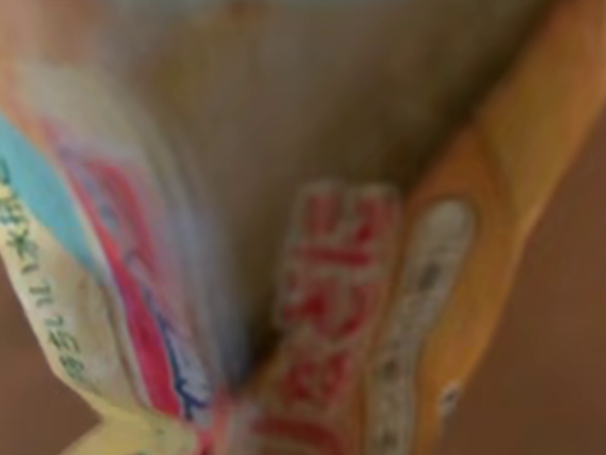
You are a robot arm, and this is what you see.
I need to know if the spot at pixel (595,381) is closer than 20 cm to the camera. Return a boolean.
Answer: false
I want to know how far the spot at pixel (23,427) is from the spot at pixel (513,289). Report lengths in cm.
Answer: approx. 21.9 cm
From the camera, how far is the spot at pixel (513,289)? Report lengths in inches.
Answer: approx. 10.0 in
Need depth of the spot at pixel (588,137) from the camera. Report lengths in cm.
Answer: approx. 27.3 cm
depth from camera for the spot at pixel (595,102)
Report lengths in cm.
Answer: approx. 27.5 cm
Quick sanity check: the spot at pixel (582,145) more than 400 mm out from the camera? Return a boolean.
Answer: false
